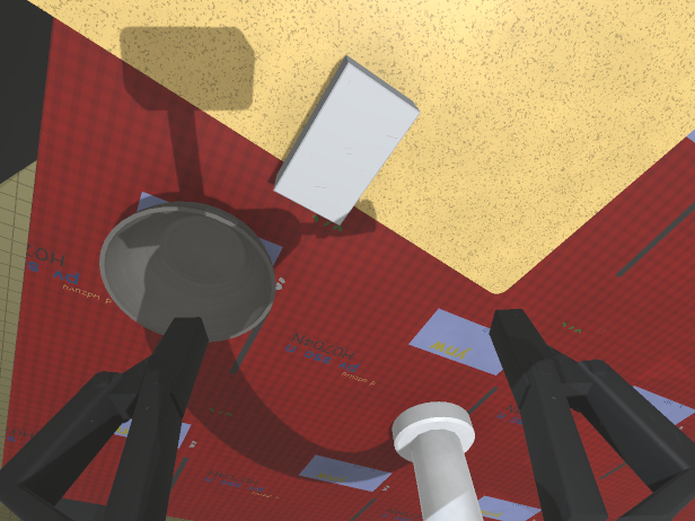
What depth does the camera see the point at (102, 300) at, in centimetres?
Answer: 35.1
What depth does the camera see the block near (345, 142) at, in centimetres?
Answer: 25.2
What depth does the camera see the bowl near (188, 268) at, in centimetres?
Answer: 33.2
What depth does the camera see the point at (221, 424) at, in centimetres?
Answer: 45.8
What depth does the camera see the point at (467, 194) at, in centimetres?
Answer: 30.8
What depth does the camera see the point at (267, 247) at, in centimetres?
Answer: 32.8
